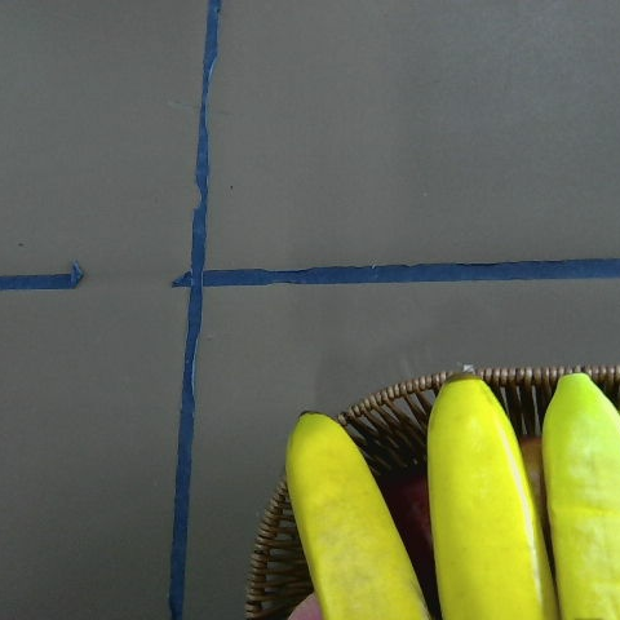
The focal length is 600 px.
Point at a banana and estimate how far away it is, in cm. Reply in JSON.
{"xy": [488, 543], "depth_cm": 21.0}
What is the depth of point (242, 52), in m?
0.383
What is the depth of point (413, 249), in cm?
33.3
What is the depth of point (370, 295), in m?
0.337
